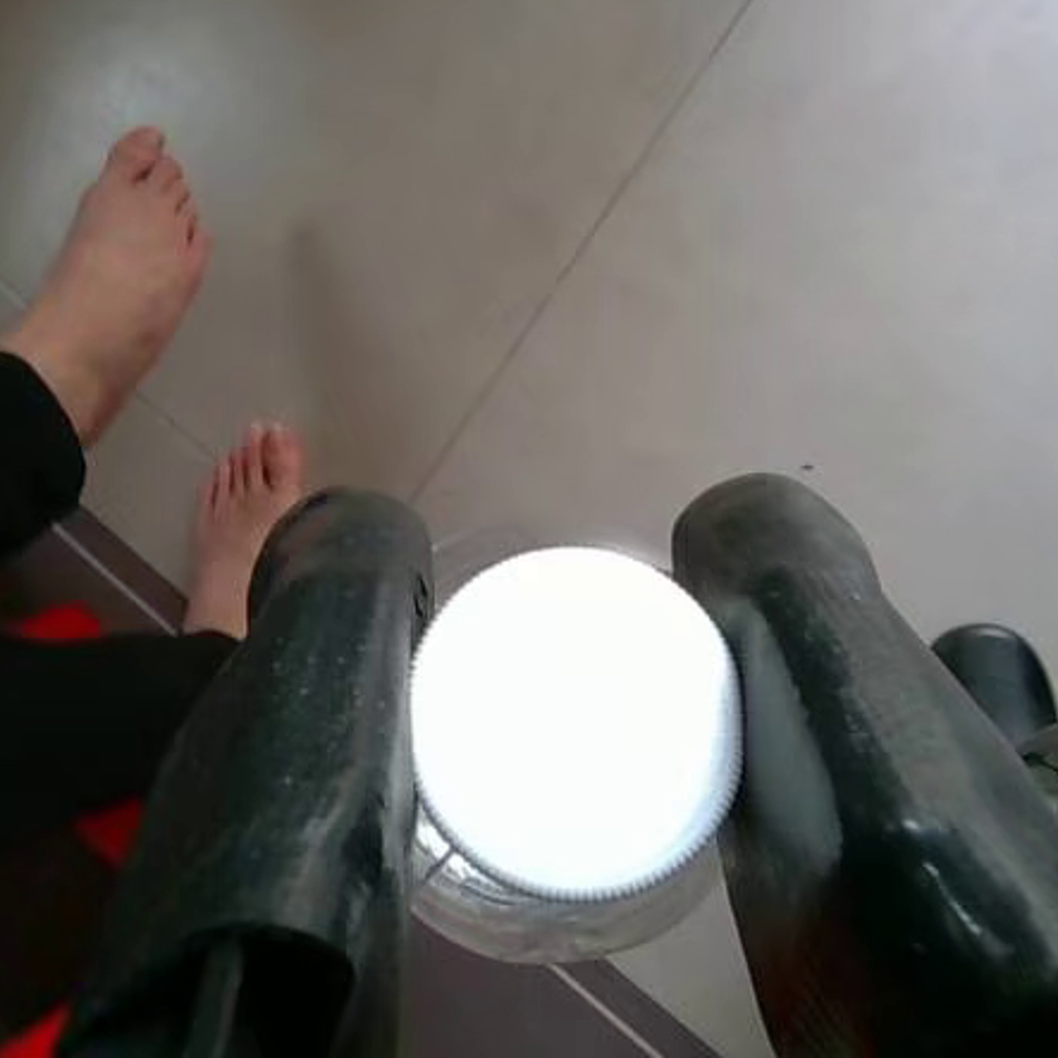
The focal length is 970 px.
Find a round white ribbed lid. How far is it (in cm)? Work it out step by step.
Position in the image: (574, 720)
Endpoints: (575, 548), (575, 901)
Apparent size = 901 − 548 = 353 px
Actual size ≈ 2.7 cm
Depth = focal length × actual size ÷ apparent size = 970 × 2.7 ÷ 353 = 7.4 cm
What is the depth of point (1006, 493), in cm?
57.4
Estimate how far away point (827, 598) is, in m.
0.07
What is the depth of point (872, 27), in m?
0.59
